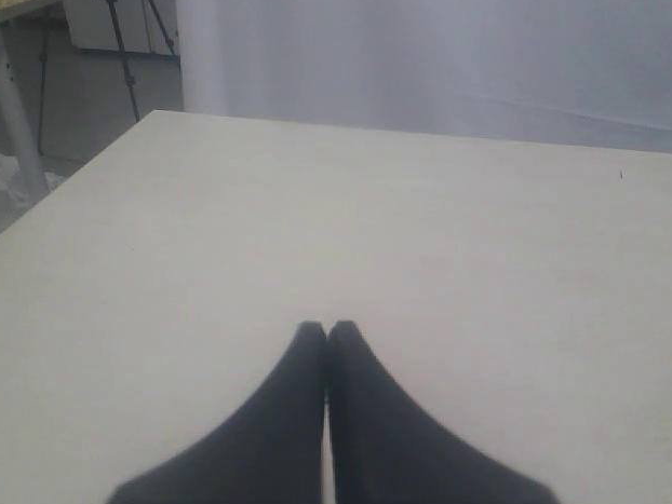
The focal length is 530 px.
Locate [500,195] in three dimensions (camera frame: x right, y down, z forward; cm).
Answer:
(16.5, -5.7, 53.4)

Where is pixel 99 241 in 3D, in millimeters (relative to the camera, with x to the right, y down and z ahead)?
(-203, -9, 457)

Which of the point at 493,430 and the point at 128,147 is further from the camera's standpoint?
the point at 128,147

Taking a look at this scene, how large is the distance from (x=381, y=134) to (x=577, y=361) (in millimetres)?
383

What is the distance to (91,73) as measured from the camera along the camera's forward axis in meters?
3.018

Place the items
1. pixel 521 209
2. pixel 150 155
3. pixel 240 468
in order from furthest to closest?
pixel 150 155
pixel 521 209
pixel 240 468

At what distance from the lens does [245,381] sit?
34.0 centimetres

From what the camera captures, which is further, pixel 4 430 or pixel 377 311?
pixel 377 311

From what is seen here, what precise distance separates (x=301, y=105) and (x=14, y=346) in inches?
27.48

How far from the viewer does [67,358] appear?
1.160ft

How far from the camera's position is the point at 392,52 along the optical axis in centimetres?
87.8

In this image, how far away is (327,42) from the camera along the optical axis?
0.884 metres

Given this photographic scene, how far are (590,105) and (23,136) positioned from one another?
115.5 cm

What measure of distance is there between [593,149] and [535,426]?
0.426 meters

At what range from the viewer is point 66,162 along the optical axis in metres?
2.223

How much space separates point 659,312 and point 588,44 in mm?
594

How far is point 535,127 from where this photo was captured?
913 millimetres

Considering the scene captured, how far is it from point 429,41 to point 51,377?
0.750m

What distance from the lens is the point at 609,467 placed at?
295 mm

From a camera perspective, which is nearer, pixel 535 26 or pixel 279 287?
pixel 279 287

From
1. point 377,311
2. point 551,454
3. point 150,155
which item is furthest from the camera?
point 150,155

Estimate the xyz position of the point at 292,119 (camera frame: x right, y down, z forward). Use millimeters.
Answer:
(-81, -245, 969)

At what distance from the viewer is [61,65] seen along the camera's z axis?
10.139 feet
